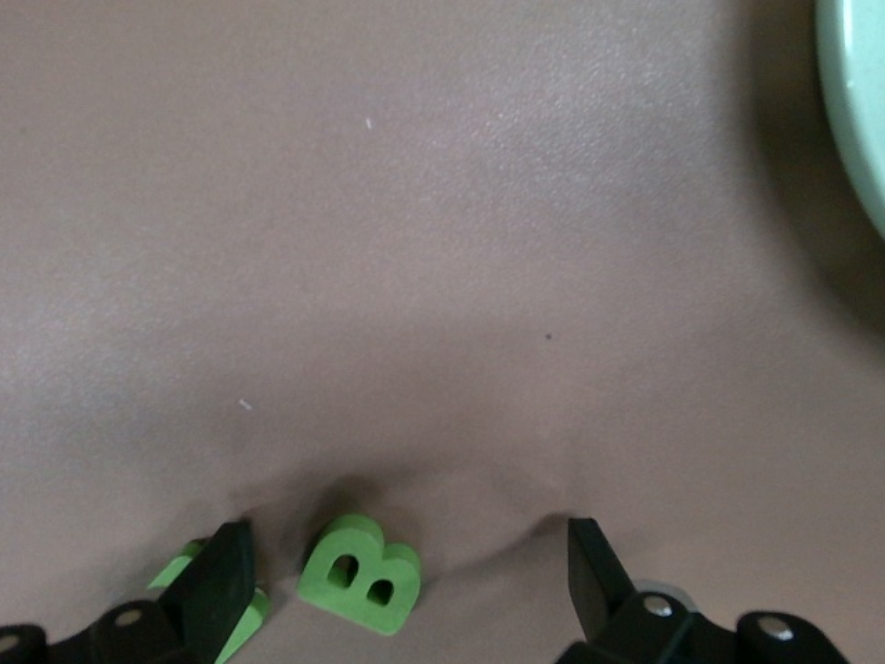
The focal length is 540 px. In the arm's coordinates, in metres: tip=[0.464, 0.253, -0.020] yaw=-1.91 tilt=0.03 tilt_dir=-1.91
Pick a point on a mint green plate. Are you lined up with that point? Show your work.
Mint green plate: pixel (849, 24)
Going straight down, the gripper lands at: (410, 529)
Offset right in the image ≈ 0.095 m
Offset up in the image ≈ 0.128 m
Image right, in the arm's axes = (cos(yaw), sin(yaw)) = (cos(-1.91), sin(-1.91)) = (-0.333, -0.943)
Image up, in the arm's axes = (-sin(yaw), cos(yaw)) = (0.943, -0.333)
Move = offset right × image right + offset up × image up = 0.095 × (-0.333, -0.943) + 0.128 × (0.943, -0.333) = (0.089, -0.132) m
Target = tip + move = (0.464, 0.253) + (0.089, -0.132) = (0.553, 0.121) m
Length of the move = √(0.089² + (-0.132)²) = 0.159 m
Lined up (within 0.02 m)? 0.159 ≥ 0.02, so no
